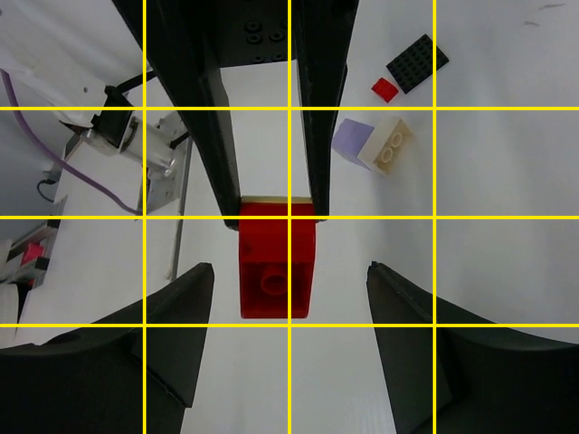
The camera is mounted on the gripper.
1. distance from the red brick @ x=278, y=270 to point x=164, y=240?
43.0 cm
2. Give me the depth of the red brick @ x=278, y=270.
15.1 cm
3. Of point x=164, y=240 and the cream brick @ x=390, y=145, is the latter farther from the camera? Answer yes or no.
no
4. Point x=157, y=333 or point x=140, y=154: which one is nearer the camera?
point x=157, y=333
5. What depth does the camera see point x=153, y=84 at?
76.5 cm
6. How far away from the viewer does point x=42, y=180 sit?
128.1 cm
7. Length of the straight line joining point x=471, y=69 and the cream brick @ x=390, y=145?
9.9 cm
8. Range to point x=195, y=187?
53.9 cm
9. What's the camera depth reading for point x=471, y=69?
31.3 cm
